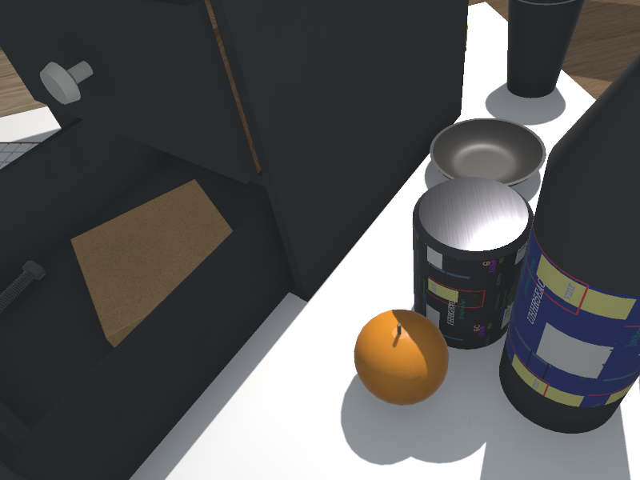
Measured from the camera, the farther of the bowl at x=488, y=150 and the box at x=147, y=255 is the bowl.
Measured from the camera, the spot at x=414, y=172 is 0.512 m away.
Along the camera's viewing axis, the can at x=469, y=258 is 0.293 m out.
